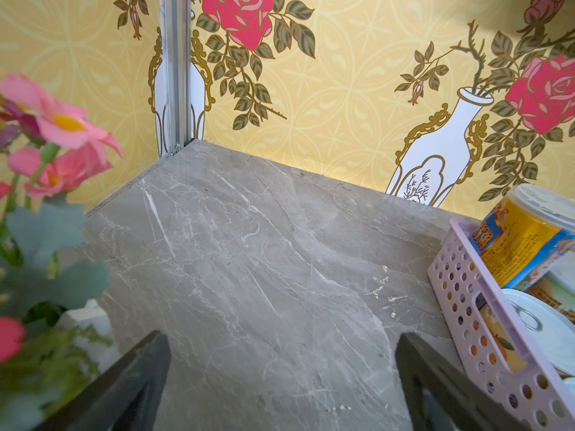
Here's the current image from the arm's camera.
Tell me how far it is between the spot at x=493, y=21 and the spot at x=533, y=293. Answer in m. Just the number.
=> 0.388
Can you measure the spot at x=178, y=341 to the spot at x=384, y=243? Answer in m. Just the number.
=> 0.302
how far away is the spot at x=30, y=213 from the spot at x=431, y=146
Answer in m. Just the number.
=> 0.570
